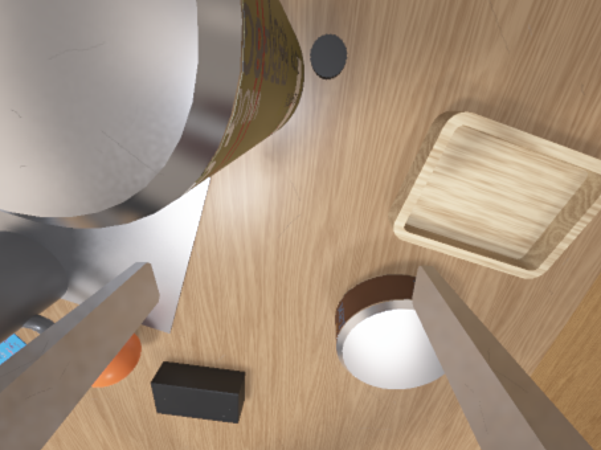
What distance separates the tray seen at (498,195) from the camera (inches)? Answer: It's roughly 6.2 in from the lens.
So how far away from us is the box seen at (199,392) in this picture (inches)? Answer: Depth: 9.2 in.
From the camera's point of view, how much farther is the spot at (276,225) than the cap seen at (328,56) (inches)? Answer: The spot at (276,225) is farther by 2.4 in.
